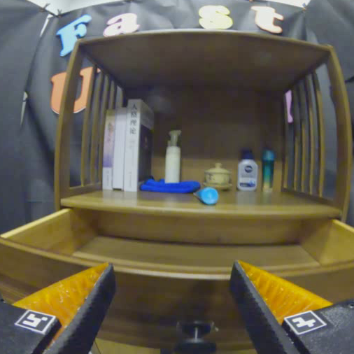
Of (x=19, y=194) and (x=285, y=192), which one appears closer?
(x=285, y=192)

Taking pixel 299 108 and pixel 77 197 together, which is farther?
pixel 299 108

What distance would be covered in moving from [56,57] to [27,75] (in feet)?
0.735

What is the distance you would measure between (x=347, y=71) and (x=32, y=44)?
5.887 feet

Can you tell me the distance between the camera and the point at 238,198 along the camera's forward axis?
0.511m

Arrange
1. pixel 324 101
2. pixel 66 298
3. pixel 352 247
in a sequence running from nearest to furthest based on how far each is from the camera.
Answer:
pixel 66 298
pixel 352 247
pixel 324 101

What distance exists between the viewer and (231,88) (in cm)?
66.6

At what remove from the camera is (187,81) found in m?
0.626

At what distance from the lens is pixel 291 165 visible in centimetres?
61.4

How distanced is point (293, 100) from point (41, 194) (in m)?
1.268

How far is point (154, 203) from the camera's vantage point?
417 mm

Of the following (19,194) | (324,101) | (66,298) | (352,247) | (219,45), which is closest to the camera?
(66,298)

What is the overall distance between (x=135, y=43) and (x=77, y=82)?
0.160 metres

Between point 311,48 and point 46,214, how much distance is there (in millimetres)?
1382

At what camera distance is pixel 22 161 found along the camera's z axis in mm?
1027

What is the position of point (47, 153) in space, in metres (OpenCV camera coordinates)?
(-0.721, -0.150, 1.097)

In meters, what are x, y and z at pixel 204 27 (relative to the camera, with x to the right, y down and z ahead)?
(0.160, -0.999, 1.013)

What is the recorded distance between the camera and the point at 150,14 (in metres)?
1.044

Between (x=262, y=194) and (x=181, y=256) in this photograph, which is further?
(x=262, y=194)

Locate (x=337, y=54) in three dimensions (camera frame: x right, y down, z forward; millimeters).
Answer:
(827, -724, 748)

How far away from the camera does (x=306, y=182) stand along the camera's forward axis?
508mm

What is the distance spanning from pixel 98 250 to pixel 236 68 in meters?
0.596

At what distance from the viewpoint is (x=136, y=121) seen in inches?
22.11
